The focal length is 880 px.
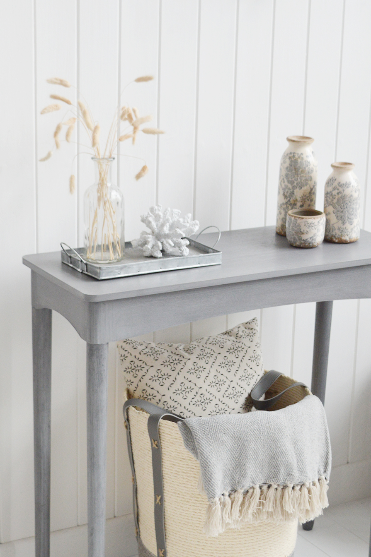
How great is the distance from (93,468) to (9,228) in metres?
0.57

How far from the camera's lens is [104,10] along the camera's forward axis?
1969 millimetres

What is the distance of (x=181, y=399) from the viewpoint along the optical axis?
2.00m

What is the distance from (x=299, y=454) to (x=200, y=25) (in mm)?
1012

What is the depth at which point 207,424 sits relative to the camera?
1.85 m

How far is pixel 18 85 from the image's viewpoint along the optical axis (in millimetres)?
1920

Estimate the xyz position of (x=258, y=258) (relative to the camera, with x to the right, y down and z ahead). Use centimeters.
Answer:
(16, -5, 195)

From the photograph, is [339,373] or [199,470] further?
[339,373]

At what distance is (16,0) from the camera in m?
1.88

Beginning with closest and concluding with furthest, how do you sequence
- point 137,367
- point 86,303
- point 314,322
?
point 86,303, point 137,367, point 314,322

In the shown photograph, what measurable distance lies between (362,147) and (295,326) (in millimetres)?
518

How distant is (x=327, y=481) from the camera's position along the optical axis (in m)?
1.97

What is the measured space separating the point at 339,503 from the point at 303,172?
1082 millimetres

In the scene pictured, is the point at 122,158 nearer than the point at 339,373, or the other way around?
the point at 122,158

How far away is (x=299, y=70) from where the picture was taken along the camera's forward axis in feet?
7.34

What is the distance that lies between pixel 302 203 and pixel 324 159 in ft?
0.95

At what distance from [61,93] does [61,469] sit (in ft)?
2.97

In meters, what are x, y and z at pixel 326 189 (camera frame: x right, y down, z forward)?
(0.33, -0.21, 2.09)

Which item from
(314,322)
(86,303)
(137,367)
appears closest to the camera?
(86,303)

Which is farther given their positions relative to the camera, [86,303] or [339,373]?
[339,373]

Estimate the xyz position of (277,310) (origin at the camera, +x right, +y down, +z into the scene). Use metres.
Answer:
(0.25, 0.09, 2.38)

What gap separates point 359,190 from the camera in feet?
6.81

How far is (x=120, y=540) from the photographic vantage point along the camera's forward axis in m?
2.32
